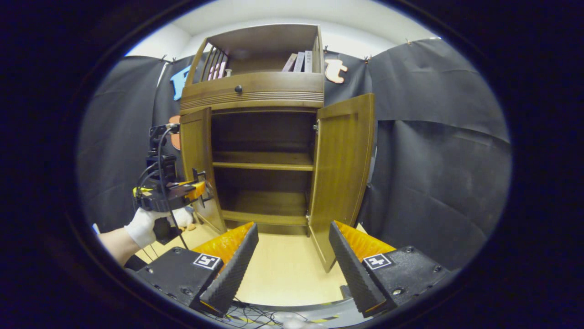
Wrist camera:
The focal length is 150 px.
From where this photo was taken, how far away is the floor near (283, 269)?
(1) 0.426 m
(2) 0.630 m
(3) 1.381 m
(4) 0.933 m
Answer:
1
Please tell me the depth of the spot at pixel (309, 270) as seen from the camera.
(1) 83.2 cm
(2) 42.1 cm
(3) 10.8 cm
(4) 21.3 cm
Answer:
2
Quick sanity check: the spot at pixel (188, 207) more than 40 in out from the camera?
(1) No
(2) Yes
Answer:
1
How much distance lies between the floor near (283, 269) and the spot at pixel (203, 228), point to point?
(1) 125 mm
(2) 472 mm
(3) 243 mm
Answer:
2
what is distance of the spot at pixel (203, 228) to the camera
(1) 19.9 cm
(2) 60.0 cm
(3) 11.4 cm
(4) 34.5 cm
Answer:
2
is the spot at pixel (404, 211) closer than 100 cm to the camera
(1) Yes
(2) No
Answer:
1
